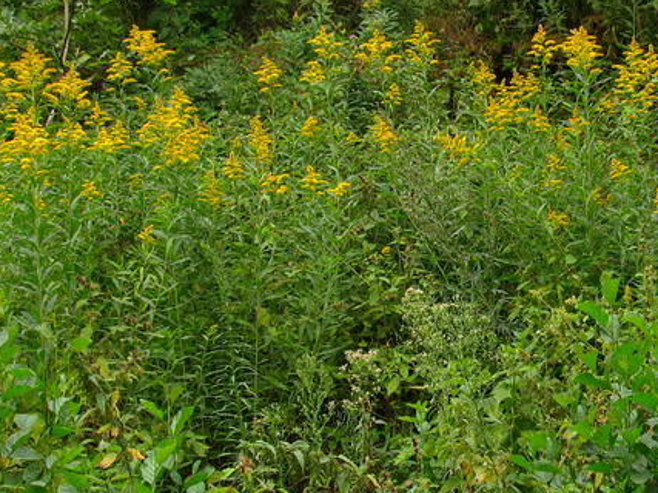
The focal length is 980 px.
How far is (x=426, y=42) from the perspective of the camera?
714 centimetres

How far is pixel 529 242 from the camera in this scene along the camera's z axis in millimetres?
4545

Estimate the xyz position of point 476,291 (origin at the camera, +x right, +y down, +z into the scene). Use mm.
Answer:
(697, 213, 4520)

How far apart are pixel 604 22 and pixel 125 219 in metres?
5.20

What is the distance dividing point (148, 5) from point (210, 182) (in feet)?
17.3

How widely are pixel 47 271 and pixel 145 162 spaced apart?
95 centimetres

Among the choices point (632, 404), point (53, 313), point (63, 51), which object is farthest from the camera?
point (63, 51)

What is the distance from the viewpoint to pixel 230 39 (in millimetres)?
9005

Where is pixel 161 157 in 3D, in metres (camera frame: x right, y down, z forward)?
(-0.80, -0.43, 4.87)

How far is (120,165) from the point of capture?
190 inches

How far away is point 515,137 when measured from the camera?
5529 millimetres

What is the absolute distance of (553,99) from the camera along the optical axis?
6.05 m

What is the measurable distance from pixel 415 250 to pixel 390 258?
0.21 meters

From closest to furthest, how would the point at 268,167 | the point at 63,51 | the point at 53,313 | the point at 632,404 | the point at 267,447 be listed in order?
the point at 632,404 → the point at 267,447 → the point at 53,313 → the point at 268,167 → the point at 63,51

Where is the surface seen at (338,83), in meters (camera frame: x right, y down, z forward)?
(0.07, -1.01, 6.14)

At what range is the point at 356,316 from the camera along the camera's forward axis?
4479mm

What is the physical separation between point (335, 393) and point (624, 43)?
5.01 metres

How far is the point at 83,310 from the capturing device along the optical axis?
4.22m

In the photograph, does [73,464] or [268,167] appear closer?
[73,464]

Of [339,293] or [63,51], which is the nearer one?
[339,293]

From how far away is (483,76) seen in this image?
240 inches

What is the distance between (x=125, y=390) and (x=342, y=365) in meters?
0.94

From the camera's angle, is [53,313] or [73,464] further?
[53,313]
